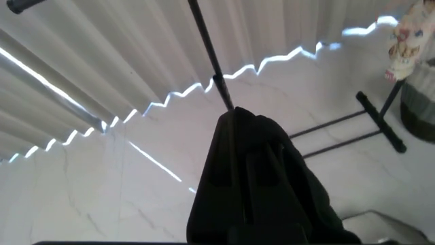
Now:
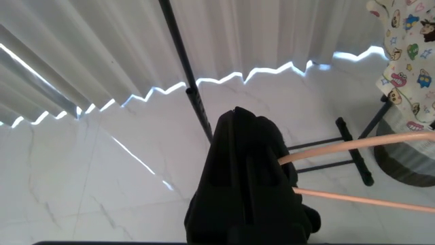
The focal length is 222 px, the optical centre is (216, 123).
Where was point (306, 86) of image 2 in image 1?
[319, 67]
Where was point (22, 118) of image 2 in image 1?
[54, 140]
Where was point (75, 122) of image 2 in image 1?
[102, 137]
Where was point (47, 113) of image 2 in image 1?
[76, 132]
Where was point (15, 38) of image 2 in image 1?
[45, 64]
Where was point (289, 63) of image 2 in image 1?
[298, 48]
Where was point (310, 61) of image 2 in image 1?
[319, 43]
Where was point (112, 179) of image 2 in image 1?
[145, 183]
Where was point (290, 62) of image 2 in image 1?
[299, 47]
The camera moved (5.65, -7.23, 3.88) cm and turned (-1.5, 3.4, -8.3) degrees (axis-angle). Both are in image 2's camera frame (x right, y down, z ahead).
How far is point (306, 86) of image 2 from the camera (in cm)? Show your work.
In image 1: (319, 67)
Lens distortion: small
With the camera's turn undone = (319, 67) rotated by (1.5, -3.4, 8.3) degrees = (311, 77)
Disparity in y = 77 - 86 = -9 px, too small to triangulate
Estimated depth ≈ 151.3 cm
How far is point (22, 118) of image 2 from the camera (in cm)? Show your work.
In image 1: (54, 140)
Lens distortion: too large to triangulate
Estimated depth ≈ 174.1 cm
